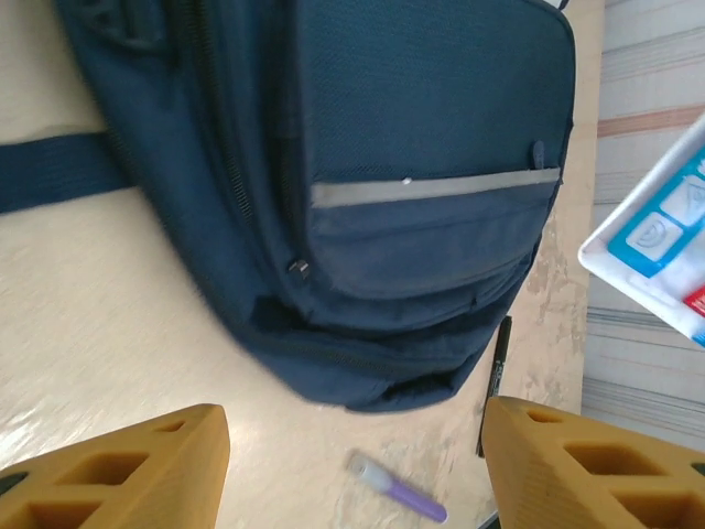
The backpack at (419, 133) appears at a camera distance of 21.3 centimeters.
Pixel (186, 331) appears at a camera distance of 20.3 centimeters.
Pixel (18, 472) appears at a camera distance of 6.5 centimeters.
